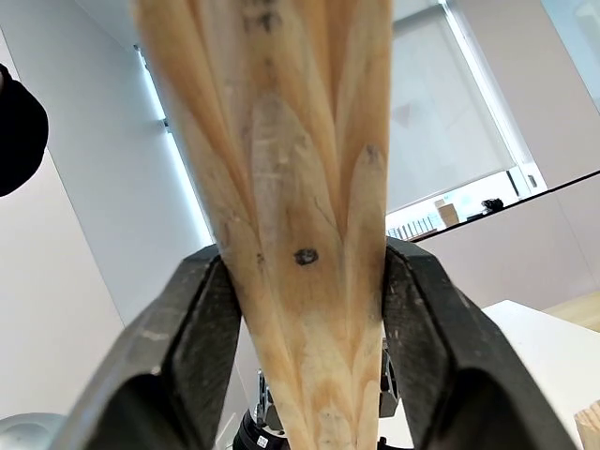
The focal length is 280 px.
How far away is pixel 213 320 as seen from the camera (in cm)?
6.7

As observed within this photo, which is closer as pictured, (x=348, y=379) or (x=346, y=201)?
(x=346, y=201)

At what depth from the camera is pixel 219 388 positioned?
71mm

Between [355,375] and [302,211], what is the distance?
59mm

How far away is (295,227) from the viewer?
6.6cm

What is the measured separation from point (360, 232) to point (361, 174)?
1.4 cm

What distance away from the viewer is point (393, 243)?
0.270ft

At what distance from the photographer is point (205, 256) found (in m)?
0.07

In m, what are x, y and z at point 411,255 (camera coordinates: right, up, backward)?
(0.027, -0.005, -0.072)

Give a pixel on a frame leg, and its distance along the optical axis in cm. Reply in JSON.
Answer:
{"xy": [300, 142], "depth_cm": 5.9}

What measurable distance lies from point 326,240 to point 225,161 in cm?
2.9

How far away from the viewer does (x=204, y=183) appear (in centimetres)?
6.3

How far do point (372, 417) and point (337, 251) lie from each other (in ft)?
0.25

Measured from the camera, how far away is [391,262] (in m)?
0.07

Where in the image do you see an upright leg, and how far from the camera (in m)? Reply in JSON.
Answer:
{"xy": [281, 142], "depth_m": 0.059}

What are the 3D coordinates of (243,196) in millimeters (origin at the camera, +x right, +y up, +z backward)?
(-14, 9, -63)

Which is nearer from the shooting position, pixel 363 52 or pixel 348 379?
pixel 363 52

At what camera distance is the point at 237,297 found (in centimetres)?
7.9
